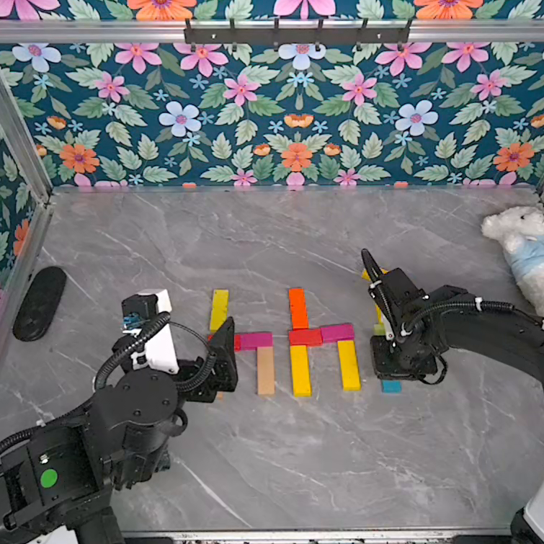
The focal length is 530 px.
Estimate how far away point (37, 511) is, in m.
0.454
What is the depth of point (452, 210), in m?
1.186
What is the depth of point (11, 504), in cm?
46.0
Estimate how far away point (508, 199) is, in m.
1.211
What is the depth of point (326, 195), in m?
1.220
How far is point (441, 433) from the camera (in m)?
0.878
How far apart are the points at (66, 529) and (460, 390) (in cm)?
65.4
